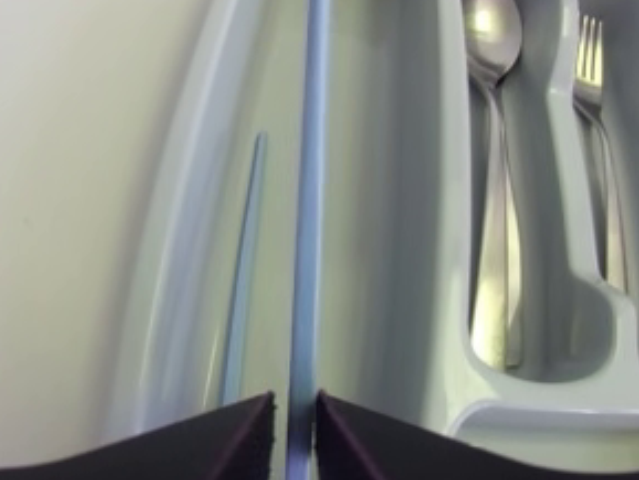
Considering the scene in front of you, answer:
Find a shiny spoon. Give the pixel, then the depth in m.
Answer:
(491, 34), 0.223 m

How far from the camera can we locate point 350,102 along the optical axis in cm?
21.8

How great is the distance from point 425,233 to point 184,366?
0.088 meters

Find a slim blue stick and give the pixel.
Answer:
(315, 191)

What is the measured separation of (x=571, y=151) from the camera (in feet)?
0.639

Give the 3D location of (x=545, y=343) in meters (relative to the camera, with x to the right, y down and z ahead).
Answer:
(0.086, 0.038, 0.175)

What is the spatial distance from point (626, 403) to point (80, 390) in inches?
7.26

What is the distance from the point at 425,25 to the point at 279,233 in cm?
10.3

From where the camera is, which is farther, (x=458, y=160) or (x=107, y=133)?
(x=107, y=133)

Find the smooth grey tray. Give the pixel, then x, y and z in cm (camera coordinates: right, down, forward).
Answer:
(177, 233), at (-3.9, -0.2, 13.6)

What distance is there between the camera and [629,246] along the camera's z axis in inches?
8.01

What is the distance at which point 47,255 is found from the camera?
176 millimetres

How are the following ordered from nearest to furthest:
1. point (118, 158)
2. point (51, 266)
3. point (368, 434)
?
1. point (368, 434)
2. point (51, 266)
3. point (118, 158)

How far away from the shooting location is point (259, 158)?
19.9 centimetres

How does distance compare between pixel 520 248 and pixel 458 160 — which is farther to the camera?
pixel 520 248

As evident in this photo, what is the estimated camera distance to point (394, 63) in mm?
226

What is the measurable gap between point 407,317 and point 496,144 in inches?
4.02

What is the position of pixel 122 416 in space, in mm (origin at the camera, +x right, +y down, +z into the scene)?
(-51, 45, 117)

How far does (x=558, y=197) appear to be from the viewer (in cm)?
18.8

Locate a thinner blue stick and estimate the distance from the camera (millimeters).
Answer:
(244, 266), 180 millimeters

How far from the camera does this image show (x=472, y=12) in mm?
222
